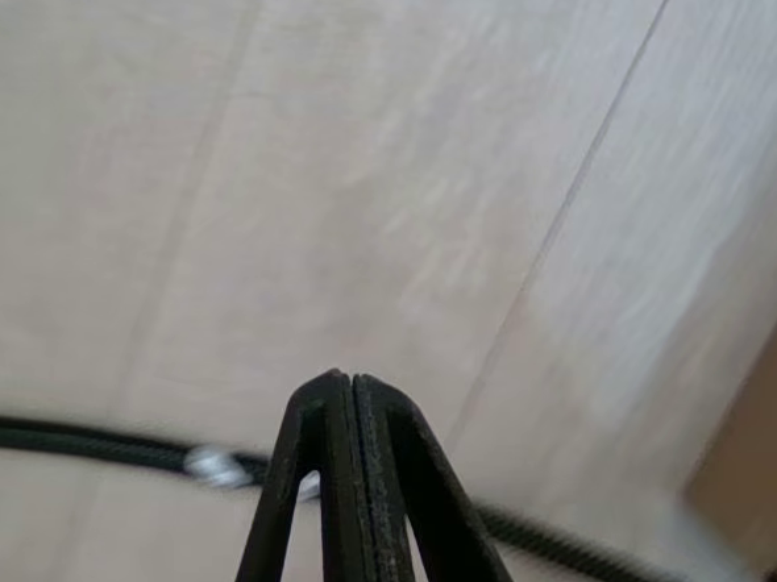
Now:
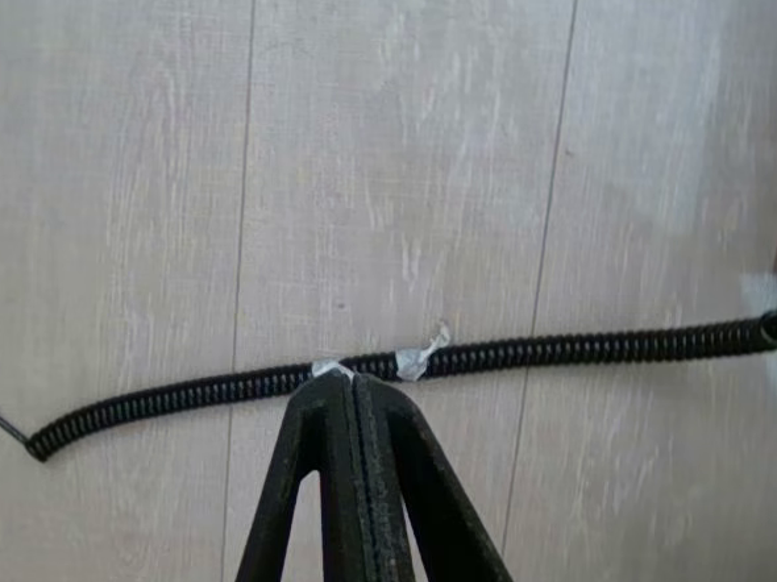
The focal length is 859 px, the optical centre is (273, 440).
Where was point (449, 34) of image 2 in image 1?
[445, 151]
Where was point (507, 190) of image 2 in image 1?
[453, 333]
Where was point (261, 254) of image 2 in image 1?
[174, 314]
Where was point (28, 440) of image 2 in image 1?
out of view
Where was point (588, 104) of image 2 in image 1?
[561, 275]
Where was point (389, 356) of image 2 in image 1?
hidden
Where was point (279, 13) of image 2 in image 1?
[269, 59]
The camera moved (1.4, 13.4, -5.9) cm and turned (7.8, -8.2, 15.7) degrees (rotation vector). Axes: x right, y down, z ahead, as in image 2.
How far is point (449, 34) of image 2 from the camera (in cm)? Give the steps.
In image 1: (445, 151)
Lens distortion: small
Corrected for the turn = (445, 151) rotated by (-7.8, 8.2, -15.7) degrees = (497, 216)
Disparity in y = 216 − 34 = 182 px
Pixels from centre = 216 − 440 = -224 px
Depth = (focal length × move down − pixels from centre × move ahead) ÷ disparity = (859 × 13.4 − (-224) × (-5.9)) ÷ 182 = (11510.6 − 1321.6) ÷ 182 = 10189 ÷ 182 = 56.0 cm
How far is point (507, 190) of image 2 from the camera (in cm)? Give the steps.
In image 1: (453, 333)
Lens distortion: small
Corrected for the turn = (453, 333) rotated by (-7.8, 8.2, -15.7) degrees = (561, 384)
Disparity in y = 384 − 190 = 194 px
Pixels from centre = 384 − 440 = -56 px
Depth = (focal length × move down − pixels from centre × move ahead) ÷ disparity = (859 × 13.4 − (-56) × (-5.9)) ÷ 194 = (11510.6 − 330.4) ÷ 194 = 11180.2 ÷ 194 = 57.6 cm
